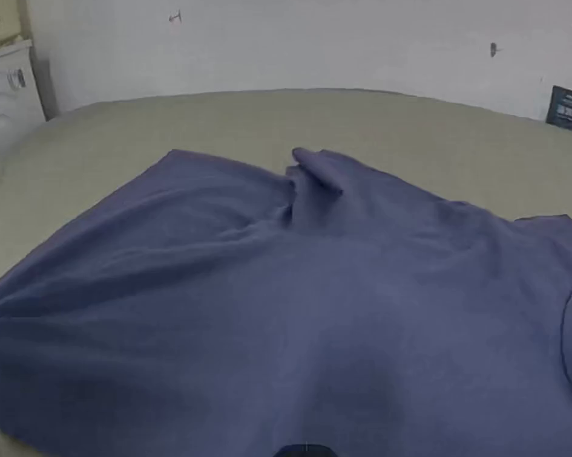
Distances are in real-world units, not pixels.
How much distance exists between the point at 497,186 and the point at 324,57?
76.5 cm

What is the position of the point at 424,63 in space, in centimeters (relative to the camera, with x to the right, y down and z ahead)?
(39.5, -51.1, 91.9)

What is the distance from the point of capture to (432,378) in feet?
0.573

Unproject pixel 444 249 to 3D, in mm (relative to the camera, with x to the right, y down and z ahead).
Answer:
(131, 14, 266)

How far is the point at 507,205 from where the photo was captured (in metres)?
0.351

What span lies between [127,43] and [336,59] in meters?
0.732

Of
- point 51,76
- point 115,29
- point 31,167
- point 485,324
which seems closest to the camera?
point 485,324

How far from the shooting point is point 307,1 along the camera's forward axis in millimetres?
901

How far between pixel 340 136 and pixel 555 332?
16.72 inches

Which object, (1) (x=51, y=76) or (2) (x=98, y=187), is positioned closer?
(2) (x=98, y=187)

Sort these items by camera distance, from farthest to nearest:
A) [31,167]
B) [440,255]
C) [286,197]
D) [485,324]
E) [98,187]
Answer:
1. [31,167]
2. [98,187]
3. [286,197]
4. [440,255]
5. [485,324]

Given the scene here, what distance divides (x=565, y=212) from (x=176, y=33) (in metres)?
1.170

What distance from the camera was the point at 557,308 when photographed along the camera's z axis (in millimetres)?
208

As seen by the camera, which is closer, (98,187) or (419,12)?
(98,187)

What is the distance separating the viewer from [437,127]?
0.618 meters

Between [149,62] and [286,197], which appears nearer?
[286,197]

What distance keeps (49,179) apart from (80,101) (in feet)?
3.099

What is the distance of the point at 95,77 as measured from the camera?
1.155 meters

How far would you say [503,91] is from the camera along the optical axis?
0.886 meters

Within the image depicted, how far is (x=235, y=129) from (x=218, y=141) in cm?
7.4

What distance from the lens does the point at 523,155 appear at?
51.1 cm

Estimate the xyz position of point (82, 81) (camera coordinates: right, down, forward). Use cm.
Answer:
(-80.3, -61.8, 117.0)

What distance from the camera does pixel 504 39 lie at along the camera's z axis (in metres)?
0.806
